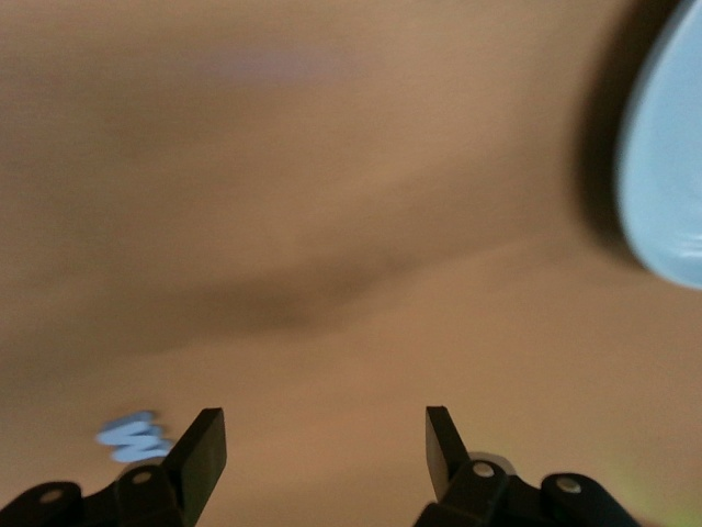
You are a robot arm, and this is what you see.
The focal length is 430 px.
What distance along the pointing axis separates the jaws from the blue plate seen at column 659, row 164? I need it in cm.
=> 4
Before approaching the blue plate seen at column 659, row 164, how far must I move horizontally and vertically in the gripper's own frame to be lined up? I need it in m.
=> right 0.16, then up 0.10
